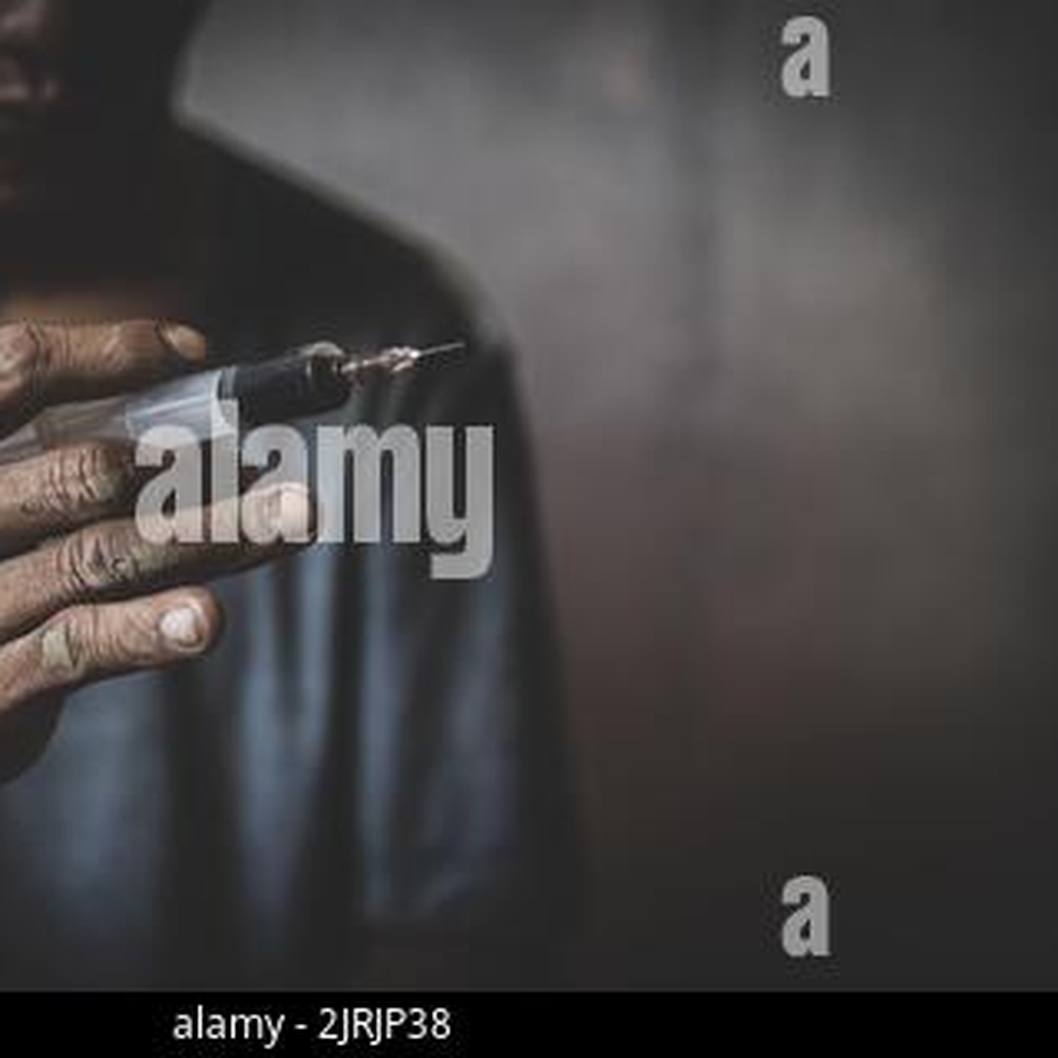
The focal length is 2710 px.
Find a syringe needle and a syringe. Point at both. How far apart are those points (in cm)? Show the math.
Syringe needle: at (395, 362), depth ≈ 68.3 cm
Syringe: at (219, 388), depth ≈ 70.2 cm
Gap across the image ≈ 4.5 cm
Depth gap = 70.2 - 68.3 = 1.9 cm
Straight-line distance = √(gap across the image² + depth gap²) = √(4.5² + 1.9²) = 4.9 cm
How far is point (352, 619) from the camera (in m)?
0.838
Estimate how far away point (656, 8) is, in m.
0.853
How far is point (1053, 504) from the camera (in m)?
0.874
